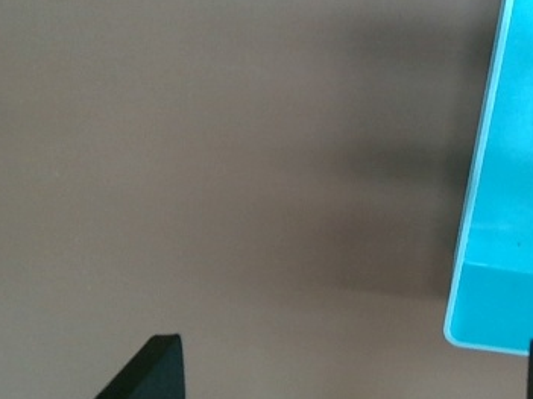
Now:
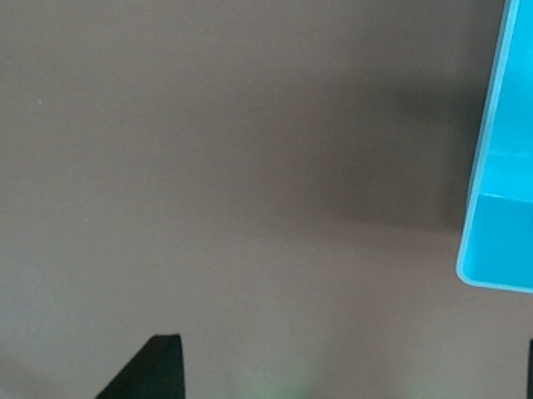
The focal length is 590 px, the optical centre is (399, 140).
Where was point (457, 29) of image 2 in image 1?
[443, 112]
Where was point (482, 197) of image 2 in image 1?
[466, 265]
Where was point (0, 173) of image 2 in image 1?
[9, 243]
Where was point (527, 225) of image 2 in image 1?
[509, 291]
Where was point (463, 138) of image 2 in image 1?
[449, 210]
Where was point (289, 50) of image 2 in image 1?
[291, 129]
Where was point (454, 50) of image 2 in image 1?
[441, 130]
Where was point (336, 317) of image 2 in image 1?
[327, 387]
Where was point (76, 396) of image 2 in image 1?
out of view
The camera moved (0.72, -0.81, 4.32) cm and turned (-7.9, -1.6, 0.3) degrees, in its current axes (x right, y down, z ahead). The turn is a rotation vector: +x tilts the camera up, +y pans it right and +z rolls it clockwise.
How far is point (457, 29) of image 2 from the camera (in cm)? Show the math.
Match in image 1: (443, 112)
Lens distortion: small
Without the rotation = (443, 112) rotated by (7.9, 1.6, -0.3) degrees = (460, 29)
Parallax in x = 460 − 457 = 3 px, too small to triangulate
Depth ≈ 42.2 cm
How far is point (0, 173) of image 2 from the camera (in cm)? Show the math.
Match in image 1: (9, 243)
Lens distortion: too large to triangulate
Depth ≈ 51.4 cm
